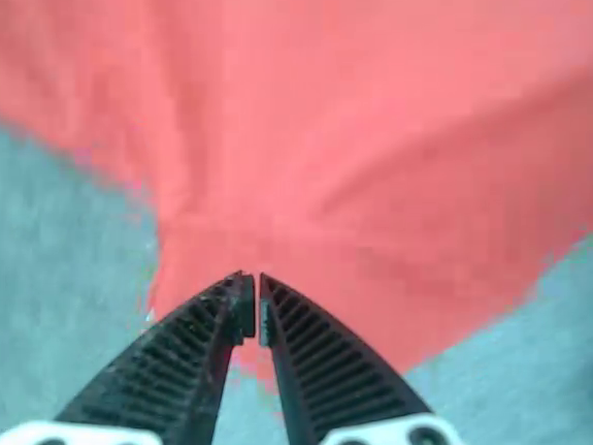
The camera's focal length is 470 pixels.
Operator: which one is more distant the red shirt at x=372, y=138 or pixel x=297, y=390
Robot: the red shirt at x=372, y=138
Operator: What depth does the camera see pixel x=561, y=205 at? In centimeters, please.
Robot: 18.1 cm
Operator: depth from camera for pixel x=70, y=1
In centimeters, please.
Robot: 15.4 cm
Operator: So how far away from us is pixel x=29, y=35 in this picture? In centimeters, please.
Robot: 15.9 cm
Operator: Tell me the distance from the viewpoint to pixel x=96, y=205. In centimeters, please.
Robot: 18.2 cm
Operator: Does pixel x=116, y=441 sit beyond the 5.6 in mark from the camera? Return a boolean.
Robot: false
